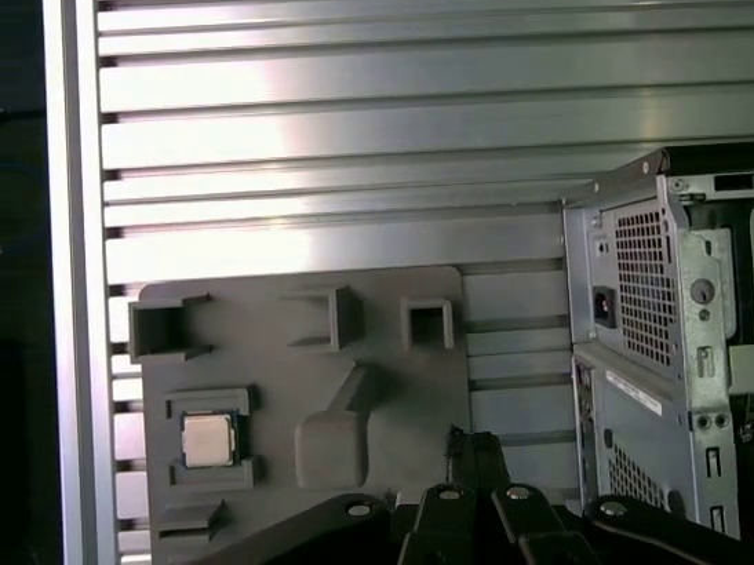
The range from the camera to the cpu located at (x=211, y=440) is 35.1 cm.
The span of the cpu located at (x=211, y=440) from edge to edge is 3.5 cm.
